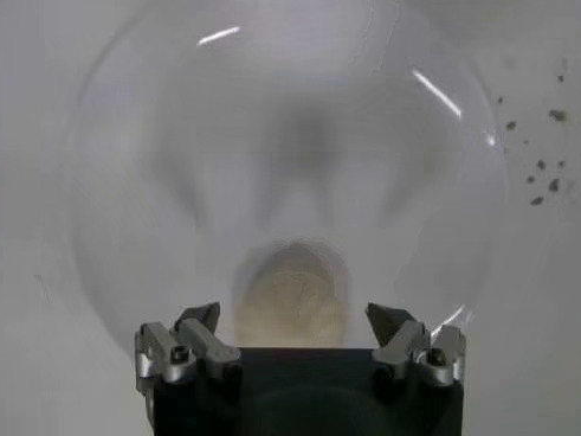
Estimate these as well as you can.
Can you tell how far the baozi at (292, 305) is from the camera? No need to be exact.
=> The baozi at (292, 305) has a depth from the camera of 12 inches.
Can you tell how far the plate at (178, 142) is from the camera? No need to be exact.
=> The plate at (178, 142) has a depth from the camera of 11 inches.
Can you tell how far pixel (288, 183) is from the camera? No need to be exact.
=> Pixel (288, 183) has a depth from the camera of 12 inches.
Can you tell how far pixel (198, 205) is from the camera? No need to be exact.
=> Pixel (198, 205) has a depth from the camera of 12 inches.
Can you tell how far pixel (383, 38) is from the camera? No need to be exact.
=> Pixel (383, 38) has a depth from the camera of 12 inches.
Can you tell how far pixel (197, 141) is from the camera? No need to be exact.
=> Pixel (197, 141) has a depth from the camera of 11 inches.
